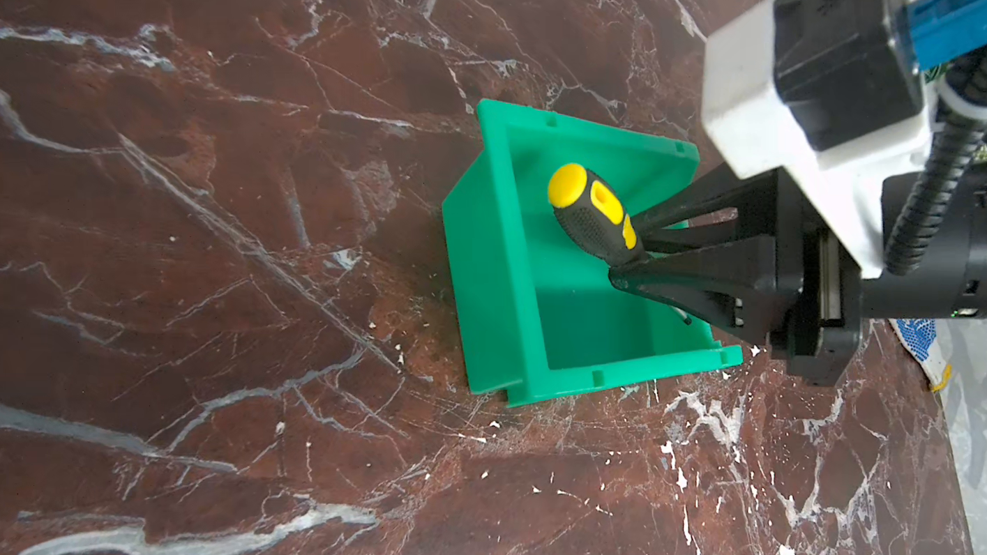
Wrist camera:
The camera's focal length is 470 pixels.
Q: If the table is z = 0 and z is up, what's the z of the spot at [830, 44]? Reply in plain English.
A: It's 19.6cm up.
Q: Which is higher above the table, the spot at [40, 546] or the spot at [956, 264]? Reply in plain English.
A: The spot at [956, 264] is higher.
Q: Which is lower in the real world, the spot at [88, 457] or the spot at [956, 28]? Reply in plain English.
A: The spot at [88, 457] is lower.
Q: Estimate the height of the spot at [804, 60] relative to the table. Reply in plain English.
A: It's 19.1cm up.
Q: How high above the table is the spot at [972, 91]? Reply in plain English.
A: Its height is 20.9cm.
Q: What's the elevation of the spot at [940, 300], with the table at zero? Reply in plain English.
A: Its height is 17.6cm.
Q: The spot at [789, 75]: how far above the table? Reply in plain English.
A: Its height is 18.7cm.
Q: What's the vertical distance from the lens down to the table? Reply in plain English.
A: The camera is at 23.5cm.
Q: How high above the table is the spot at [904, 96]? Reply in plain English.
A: Its height is 20.1cm.
